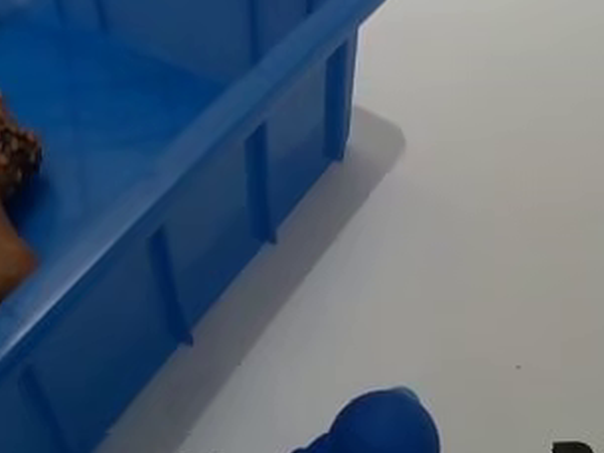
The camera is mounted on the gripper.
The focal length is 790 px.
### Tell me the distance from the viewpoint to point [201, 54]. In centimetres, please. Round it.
31 cm

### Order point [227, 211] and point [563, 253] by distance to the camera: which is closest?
Point [227, 211]

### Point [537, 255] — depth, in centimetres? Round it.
27 cm

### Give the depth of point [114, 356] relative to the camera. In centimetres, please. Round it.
20 cm

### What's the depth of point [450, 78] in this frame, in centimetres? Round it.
33 cm

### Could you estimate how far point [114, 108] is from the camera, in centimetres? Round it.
31 cm

